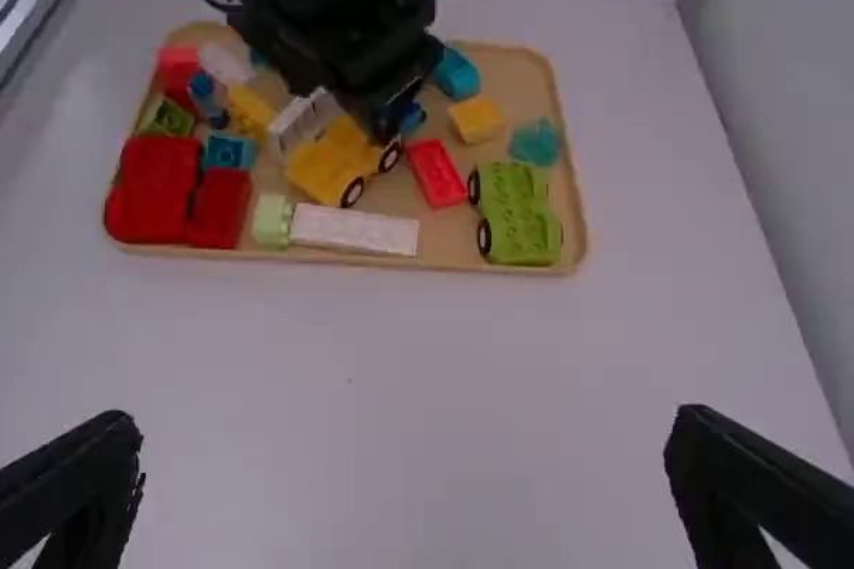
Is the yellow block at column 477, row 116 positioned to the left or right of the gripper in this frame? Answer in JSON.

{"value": "right"}

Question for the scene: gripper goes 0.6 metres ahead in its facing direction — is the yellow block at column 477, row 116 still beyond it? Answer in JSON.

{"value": false}

